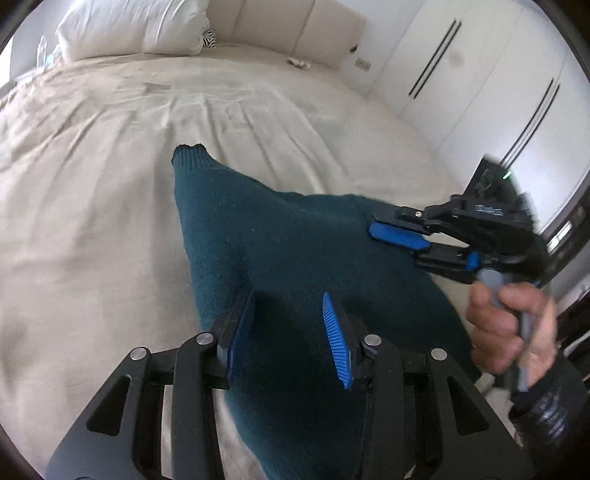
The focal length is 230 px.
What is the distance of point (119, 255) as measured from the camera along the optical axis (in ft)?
0.457

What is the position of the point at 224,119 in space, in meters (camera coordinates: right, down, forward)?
(-0.109, -0.206, 0.344)

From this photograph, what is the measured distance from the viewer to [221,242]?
140mm

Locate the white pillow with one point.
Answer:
[136, 26]

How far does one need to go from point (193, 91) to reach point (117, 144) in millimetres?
275

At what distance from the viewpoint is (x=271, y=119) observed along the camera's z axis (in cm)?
40.6

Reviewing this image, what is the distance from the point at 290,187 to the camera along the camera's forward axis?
27.7 centimetres

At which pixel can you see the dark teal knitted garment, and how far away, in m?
[295, 258], 0.150 m

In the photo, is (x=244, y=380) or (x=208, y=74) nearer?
(x=244, y=380)

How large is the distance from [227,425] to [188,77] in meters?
0.689

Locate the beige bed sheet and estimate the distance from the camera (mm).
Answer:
(92, 221), 144 mm

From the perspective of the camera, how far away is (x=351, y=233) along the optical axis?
18.1 cm

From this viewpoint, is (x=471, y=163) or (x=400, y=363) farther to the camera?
(x=471, y=163)

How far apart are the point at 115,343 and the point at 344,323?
138 mm

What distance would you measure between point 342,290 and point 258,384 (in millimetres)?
81

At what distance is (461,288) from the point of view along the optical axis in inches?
10.88

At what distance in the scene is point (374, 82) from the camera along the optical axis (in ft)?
6.035

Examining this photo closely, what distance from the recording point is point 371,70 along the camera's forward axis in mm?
1685

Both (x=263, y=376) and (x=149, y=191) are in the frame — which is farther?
(x=149, y=191)

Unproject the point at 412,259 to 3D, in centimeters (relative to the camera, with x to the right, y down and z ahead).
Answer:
(11.5, 1.9, 18.7)
